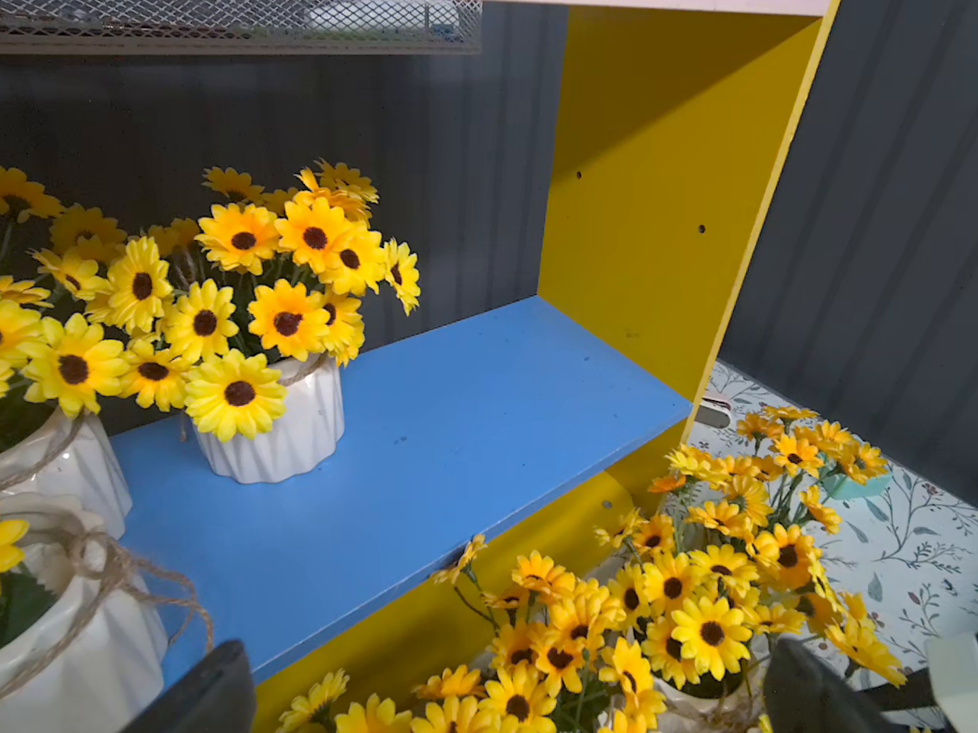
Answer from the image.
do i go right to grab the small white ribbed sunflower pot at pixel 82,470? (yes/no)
No
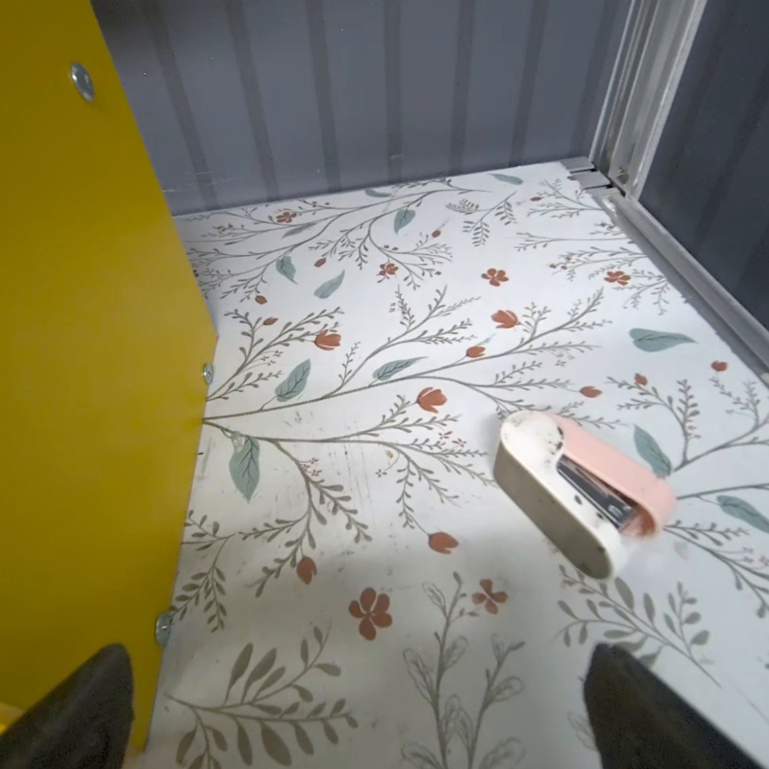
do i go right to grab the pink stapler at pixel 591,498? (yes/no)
Yes
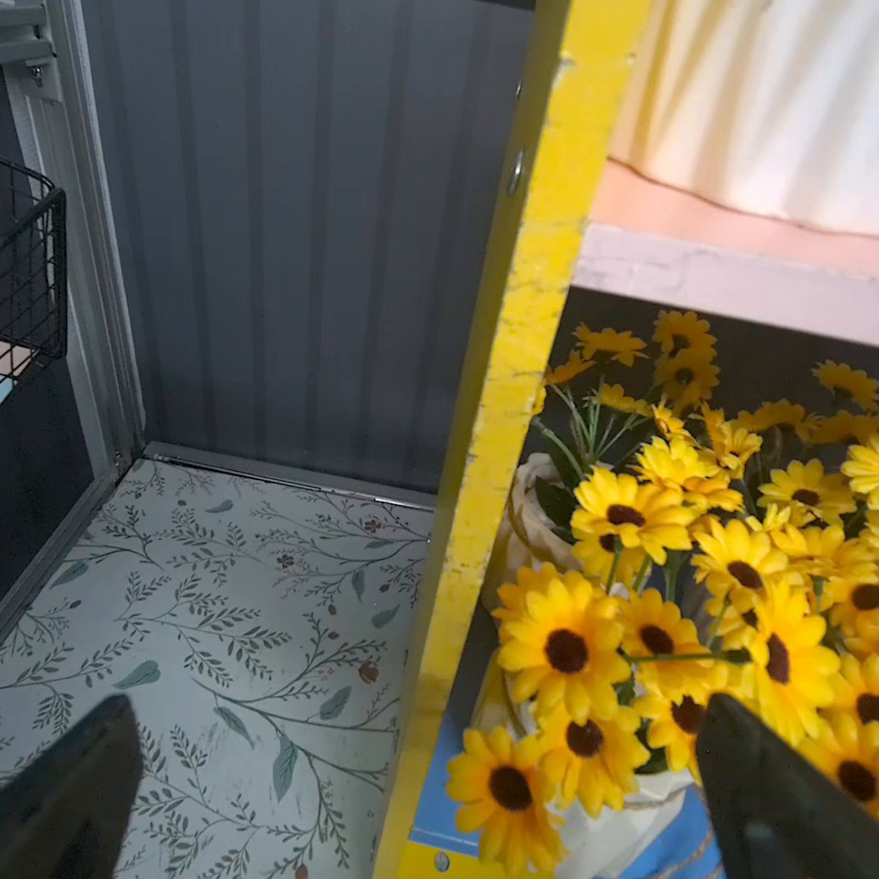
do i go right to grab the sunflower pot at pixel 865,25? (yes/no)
Yes
